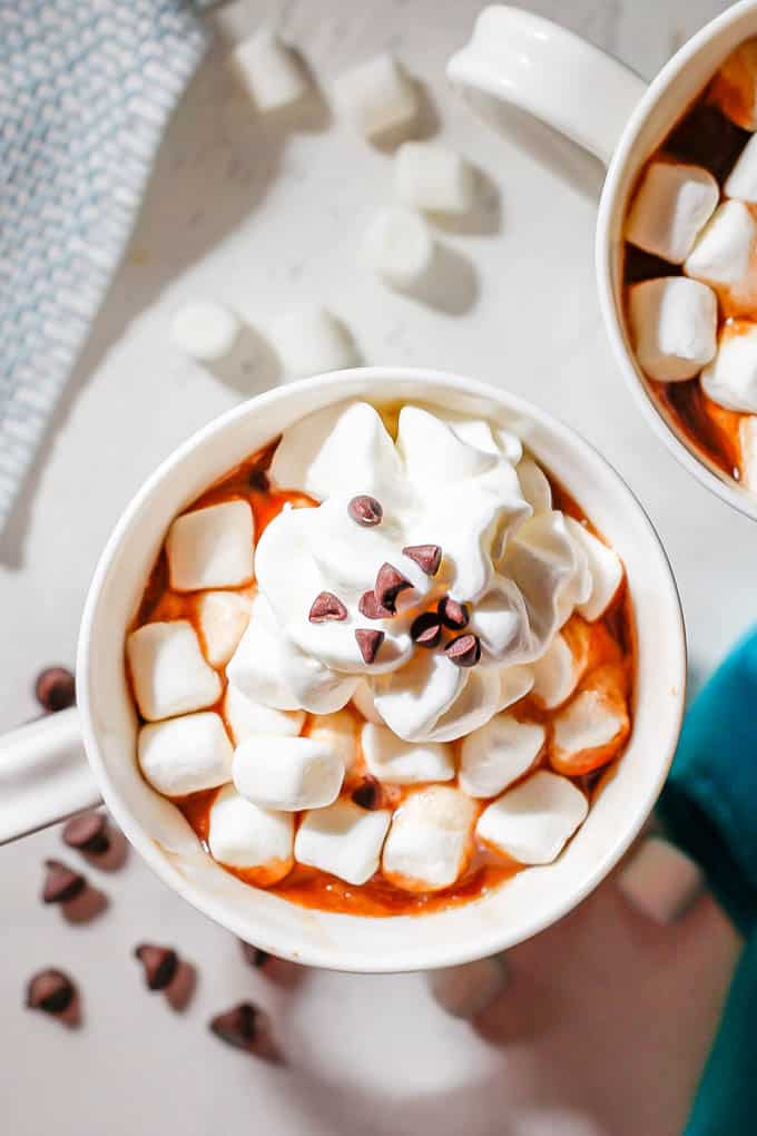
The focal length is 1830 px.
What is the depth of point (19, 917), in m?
0.32
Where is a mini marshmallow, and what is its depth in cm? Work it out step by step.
Location: (533, 818)
Edge pixels: (484, 843), (582, 794)
Span in pixels = √((582 - 484)² + (843 - 794)²) = 110 px
Physical span ≈ 1.5 cm
Depth = focal length × physical span / span in pixels = 1830 × 1.5 / 110 = 25.0 cm
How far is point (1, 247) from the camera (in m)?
0.31
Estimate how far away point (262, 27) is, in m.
0.31
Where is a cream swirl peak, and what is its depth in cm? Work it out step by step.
Location: (411, 573)
Edge pixels: (227, 668), (550, 501)
Span in pixels = √((550 - 227)² + (668 - 501)²) = 364 px
Physical span ≈ 4.8 cm
Depth = focal length × physical span / span in pixels = 1830 × 4.8 / 364 = 24.1 cm
